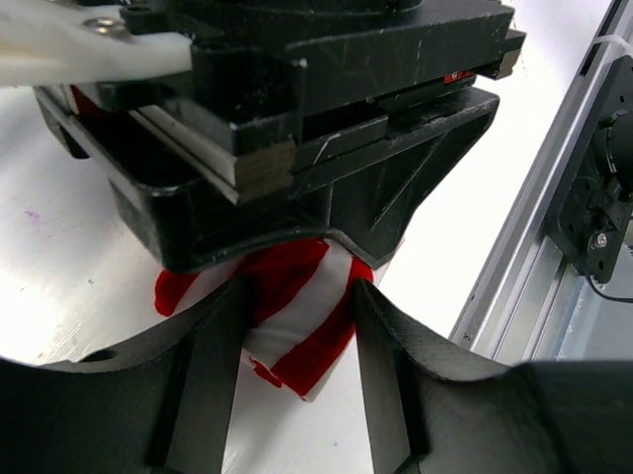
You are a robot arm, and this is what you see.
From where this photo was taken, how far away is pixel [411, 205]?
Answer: It's roughly 0.137 m from the lens.
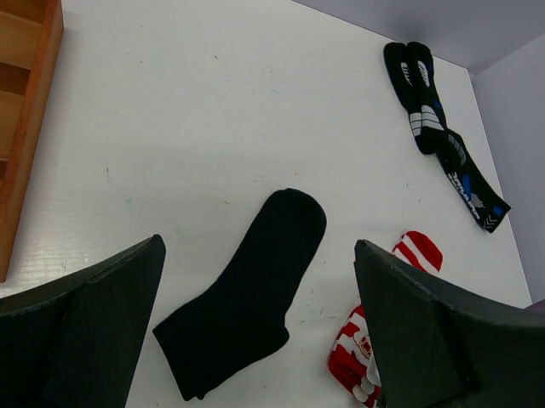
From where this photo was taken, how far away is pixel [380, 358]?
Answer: It's roughly 0.115 m from the lens.
